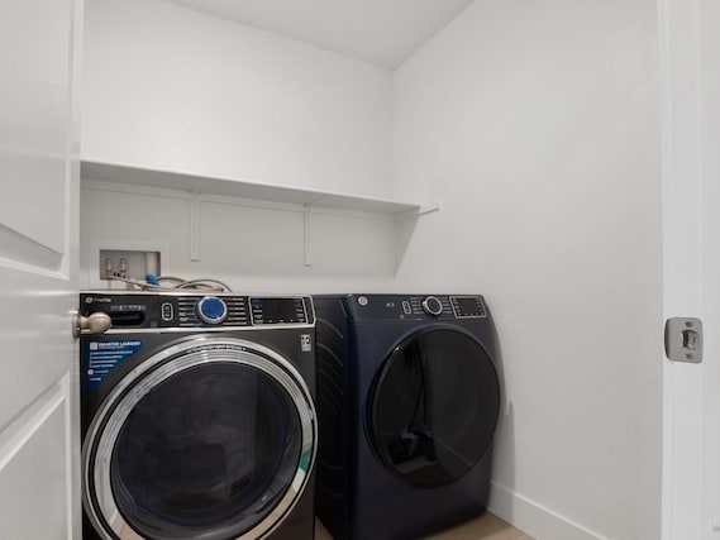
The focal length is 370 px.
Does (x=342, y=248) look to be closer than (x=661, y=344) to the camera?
No

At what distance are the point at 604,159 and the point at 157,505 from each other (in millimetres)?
1839

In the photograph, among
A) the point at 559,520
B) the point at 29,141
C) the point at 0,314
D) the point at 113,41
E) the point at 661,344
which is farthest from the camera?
the point at 113,41

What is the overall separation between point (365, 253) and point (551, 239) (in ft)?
3.79

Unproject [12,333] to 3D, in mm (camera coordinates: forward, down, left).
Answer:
(424, 73, 402)

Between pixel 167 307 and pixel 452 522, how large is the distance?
1.38 meters

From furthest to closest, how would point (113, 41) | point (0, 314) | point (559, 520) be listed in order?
point (113, 41) → point (559, 520) → point (0, 314)

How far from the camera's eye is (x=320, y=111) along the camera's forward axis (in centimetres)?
229

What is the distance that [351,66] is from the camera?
7.84 ft

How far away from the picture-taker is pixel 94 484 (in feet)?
3.18

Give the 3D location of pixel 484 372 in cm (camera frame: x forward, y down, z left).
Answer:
(155, 42, -51)

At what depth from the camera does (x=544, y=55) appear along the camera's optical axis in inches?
61.4

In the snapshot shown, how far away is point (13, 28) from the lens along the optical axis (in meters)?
0.44

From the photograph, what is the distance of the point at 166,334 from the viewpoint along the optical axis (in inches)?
43.4

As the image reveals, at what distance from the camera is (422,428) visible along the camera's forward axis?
1450 millimetres

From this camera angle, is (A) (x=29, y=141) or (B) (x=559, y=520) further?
(B) (x=559, y=520)

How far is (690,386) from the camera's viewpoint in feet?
1.90

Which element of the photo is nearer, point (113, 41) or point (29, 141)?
point (29, 141)

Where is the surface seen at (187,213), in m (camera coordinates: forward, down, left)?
(1.93, -0.30, 0.90)

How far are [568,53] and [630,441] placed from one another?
55.9 inches

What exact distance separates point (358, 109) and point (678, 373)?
2237mm

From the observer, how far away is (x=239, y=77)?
2.07 m

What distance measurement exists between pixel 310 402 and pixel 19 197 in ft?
3.28
